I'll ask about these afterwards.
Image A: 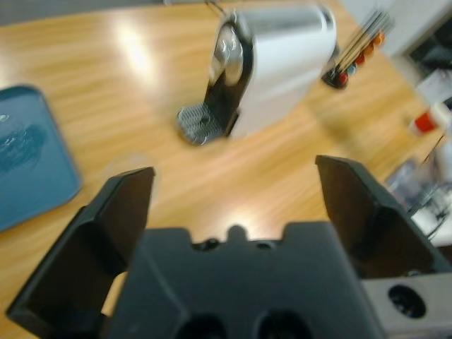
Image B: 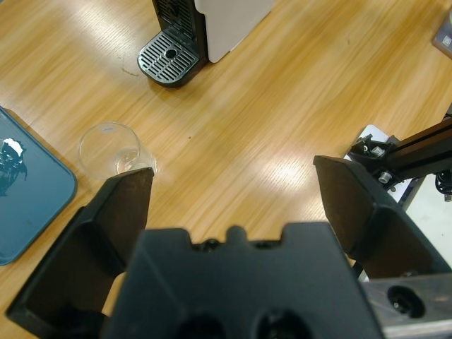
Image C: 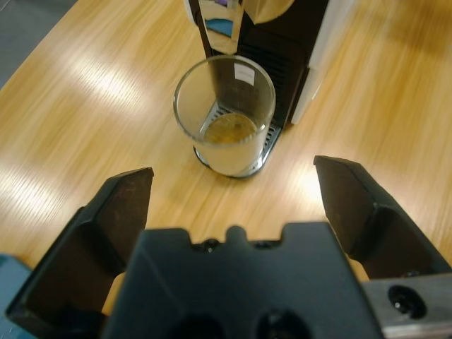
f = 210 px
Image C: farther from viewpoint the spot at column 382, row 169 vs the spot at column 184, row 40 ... the spot at column 184, row 40
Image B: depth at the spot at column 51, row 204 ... 31 centimeters
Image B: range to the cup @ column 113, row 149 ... 33 centimeters
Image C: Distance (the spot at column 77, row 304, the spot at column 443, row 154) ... 34 centimeters
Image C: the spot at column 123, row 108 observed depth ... 28 centimeters
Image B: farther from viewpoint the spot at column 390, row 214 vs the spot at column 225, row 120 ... the spot at column 225, row 120
